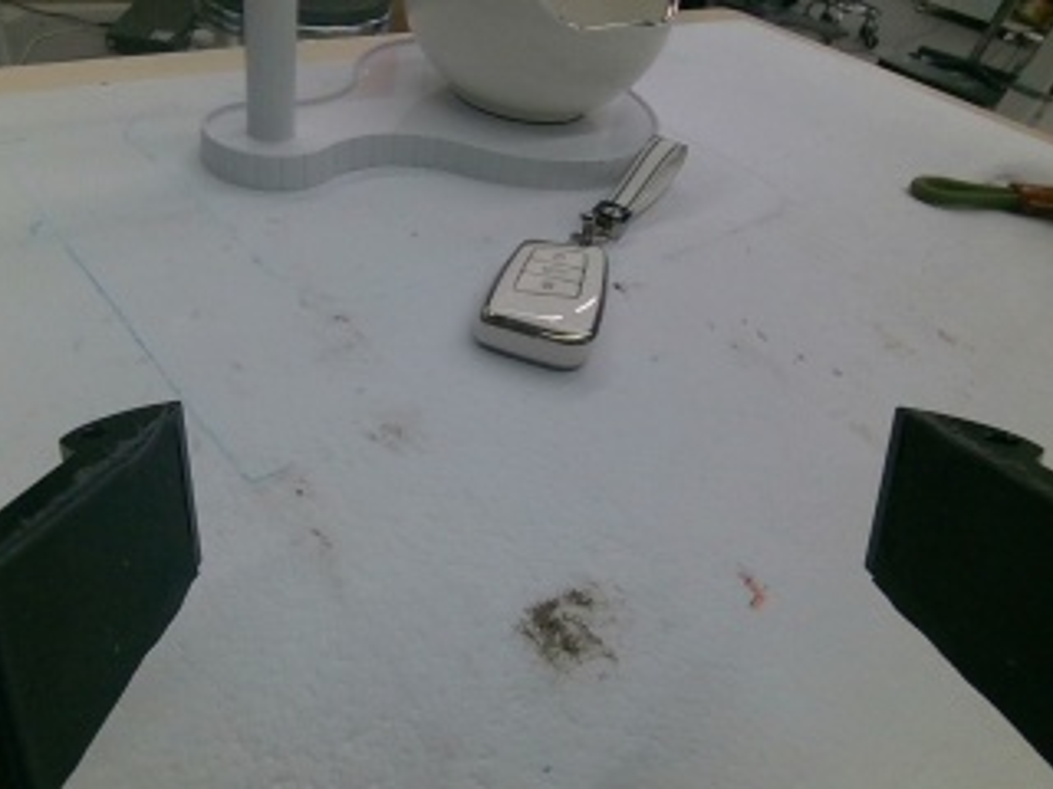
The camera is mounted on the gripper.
Q: Compute the norm of the vector from the fob at column 541, row 313 to the white round bowl at column 534, row 57. (Unit: centimeters)
A: About 14.7 centimetres.
Q: I need the width of the fob at column 541, row 313. (Unit: centimeters)
A: About 3.7 centimetres.
